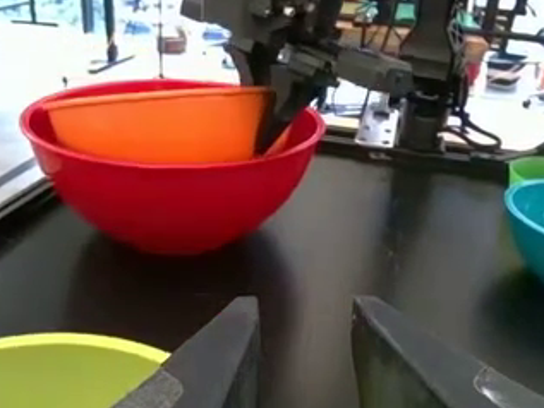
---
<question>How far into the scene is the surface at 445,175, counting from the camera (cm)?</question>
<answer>73.5 cm</answer>
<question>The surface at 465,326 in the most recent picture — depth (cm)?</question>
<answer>41.9 cm</answer>
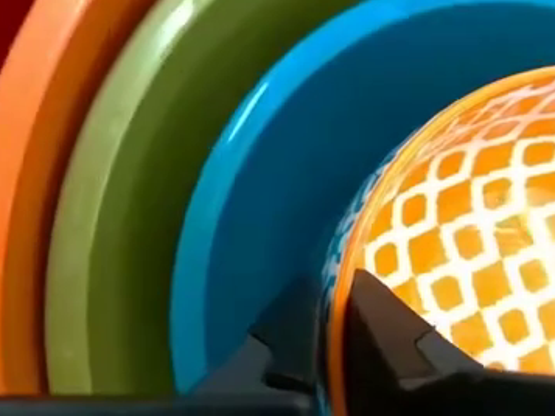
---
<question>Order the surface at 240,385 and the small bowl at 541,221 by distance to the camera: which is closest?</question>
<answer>the surface at 240,385</answer>
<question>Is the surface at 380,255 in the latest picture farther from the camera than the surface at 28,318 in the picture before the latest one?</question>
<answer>no</answer>
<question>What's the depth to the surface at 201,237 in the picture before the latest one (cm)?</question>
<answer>43.0 cm</answer>
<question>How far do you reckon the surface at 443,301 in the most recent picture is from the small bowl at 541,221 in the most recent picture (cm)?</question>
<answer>3.7 cm</answer>
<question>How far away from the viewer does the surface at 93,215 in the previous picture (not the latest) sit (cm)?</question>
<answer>41.2 cm</answer>
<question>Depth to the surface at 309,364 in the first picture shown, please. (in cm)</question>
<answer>36.5 cm</answer>
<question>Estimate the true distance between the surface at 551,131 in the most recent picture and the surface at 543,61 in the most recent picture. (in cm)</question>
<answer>1.8 cm</answer>
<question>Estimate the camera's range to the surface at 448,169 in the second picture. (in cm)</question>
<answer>13.7 cm</answer>
